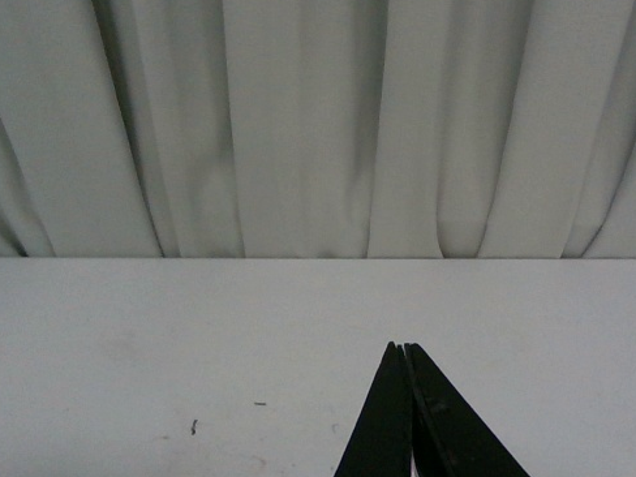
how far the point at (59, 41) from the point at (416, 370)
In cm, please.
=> 47.2 centimeters
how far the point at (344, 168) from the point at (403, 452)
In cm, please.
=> 46.4 centimeters
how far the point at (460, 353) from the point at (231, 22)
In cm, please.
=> 35.0 centimeters
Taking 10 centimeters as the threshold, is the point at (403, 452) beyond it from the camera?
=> No
